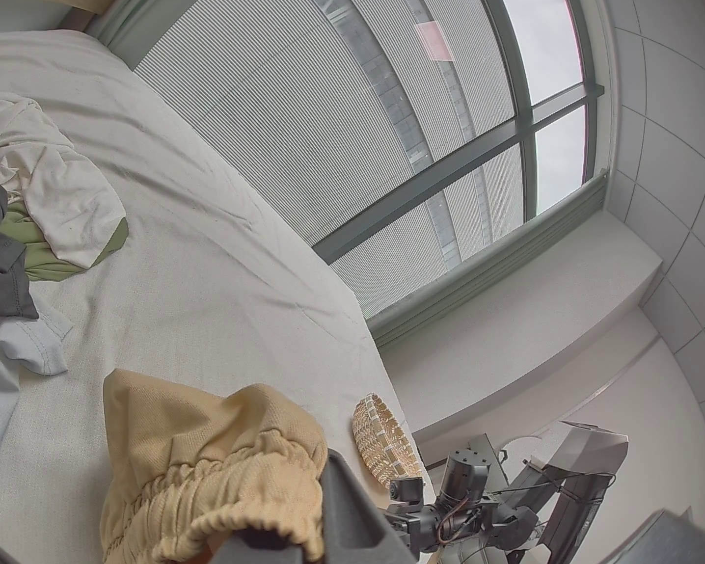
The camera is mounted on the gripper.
Operator: Compute the depth of the spot at (x=346, y=413) in camera coordinates. Answer in millimeters. Roughly is fine.
Robot: ~584 mm
Operator: Compute the depth of the spot at (x=242, y=251) in camera coordinates. Answer in millimeters. Roughly is fine.
Robot: ~581 mm
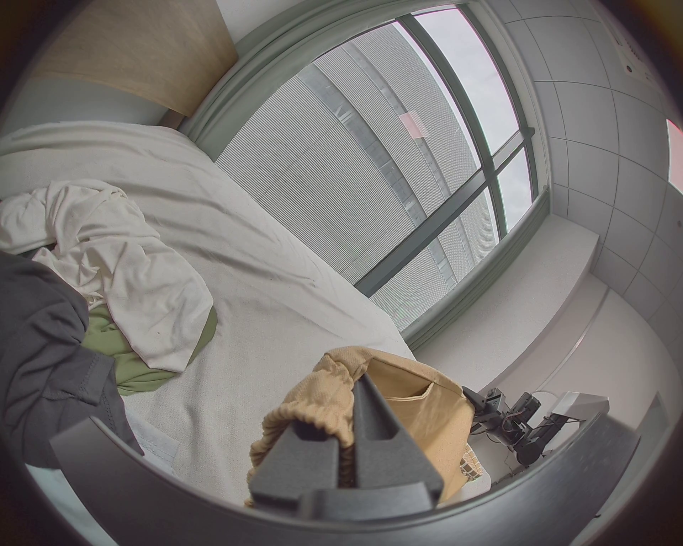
Operator: Compute the depth of the spot at (x=276, y=216) in camera coordinates. Answer in millimeters. Roughly is fine.
Robot: ~1058 mm
Operator: Compute the depth of the spot at (x=476, y=345) in camera coordinates. Answer in millimeters. Roughly is fine.
Robot: ~1533 mm
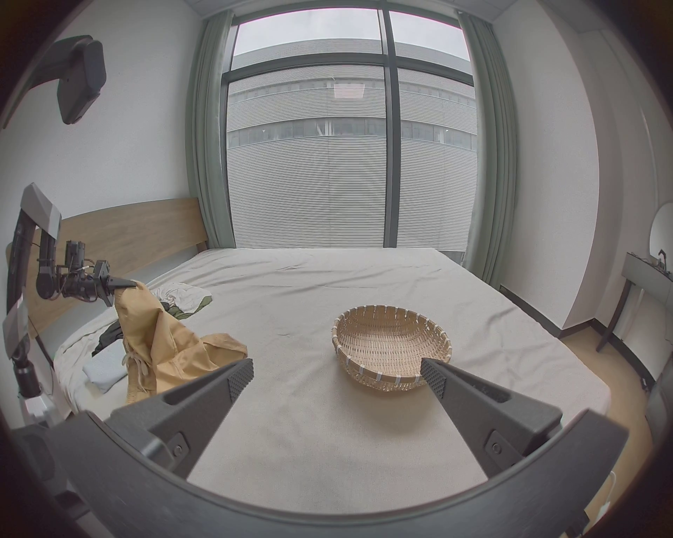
Operator: Compute the depth of the spot at (x=419, y=258) in camera coordinates. Answer in millimeters. Roughly is fine.
Robot: ~1151 mm
Operator: Compute the depth of the spot at (x=281, y=211) in camera coordinates. Answer in millimeters. Roughly is fine.
Robot: ~1445 mm
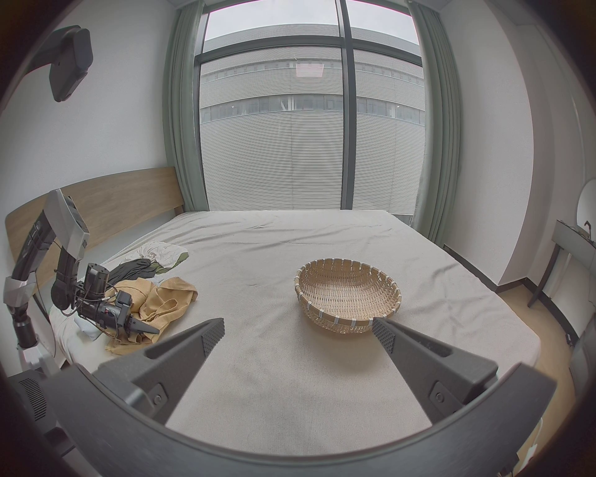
Operator: Compute the depth of the spot at (x=331, y=187) in camera coordinates. Answer in millimeters. Roughly is fine.
Robot: ~1443 mm
Operator: Compute the depth of the spot at (x=366, y=126) in camera coordinates. Answer in millimeters. Roughly is fine.
Robot: ~1125 mm
